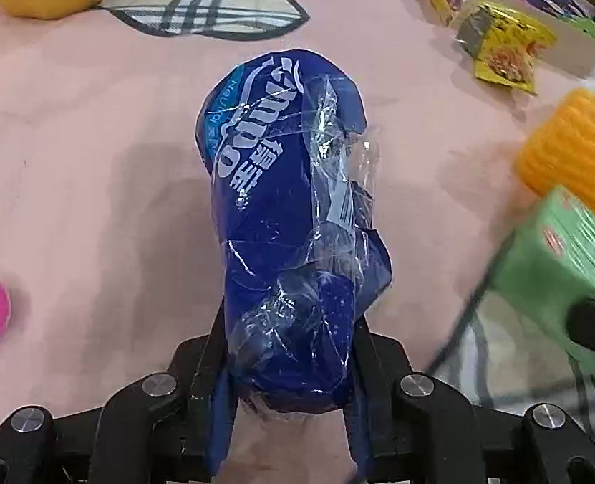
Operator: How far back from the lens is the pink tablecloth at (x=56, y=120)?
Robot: 16.0 centimeters, roughly.
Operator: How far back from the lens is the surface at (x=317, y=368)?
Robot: 8.5 centimeters, roughly.
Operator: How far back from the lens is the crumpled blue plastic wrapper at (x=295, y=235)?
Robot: 9.8 centimeters, roughly.
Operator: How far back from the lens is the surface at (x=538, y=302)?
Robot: 15.8 centimeters, roughly.
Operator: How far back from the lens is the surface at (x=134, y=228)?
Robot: 14.4 centimeters, roughly.
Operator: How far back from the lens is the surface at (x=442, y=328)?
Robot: 15.3 centimeters, roughly.
